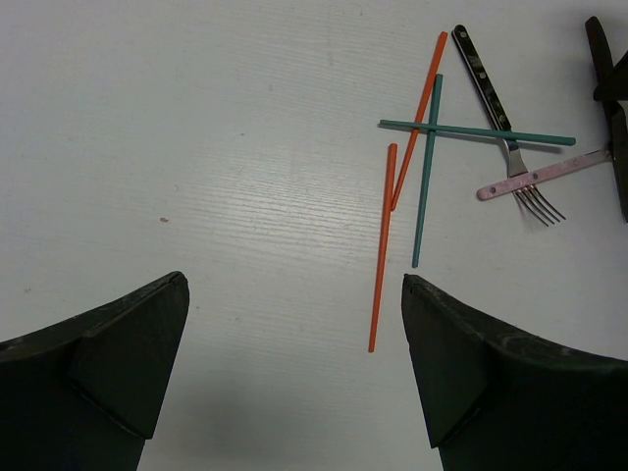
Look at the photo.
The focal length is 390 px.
What depth would a depth sensor at the camera report for the surface at [18, 181], in centimetres?
31.6 cm
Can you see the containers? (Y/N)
N
Camera-to-surface at [485, 84] range, in centimetres?
36.7 cm
